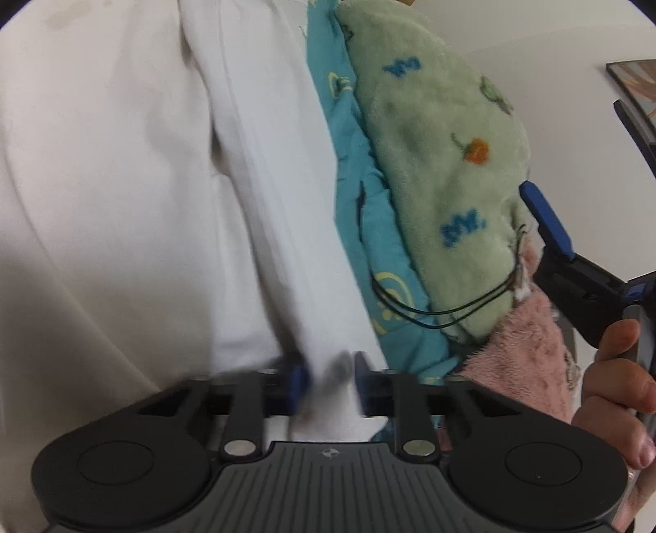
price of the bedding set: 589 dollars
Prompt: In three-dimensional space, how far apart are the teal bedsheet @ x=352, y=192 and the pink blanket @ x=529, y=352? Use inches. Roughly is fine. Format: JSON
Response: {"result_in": 13}

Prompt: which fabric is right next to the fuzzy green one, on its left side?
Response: the teal fabric

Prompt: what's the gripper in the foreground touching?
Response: white fabric

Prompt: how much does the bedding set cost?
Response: 589 dollars

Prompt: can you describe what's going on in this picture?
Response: a black gripper is up against some white fabric, with teal, fuzzy green and fuzzy pink fabrics piled beyond it. on the right, a hand is holding a black and blue device, and there's a pale wall behind everything.

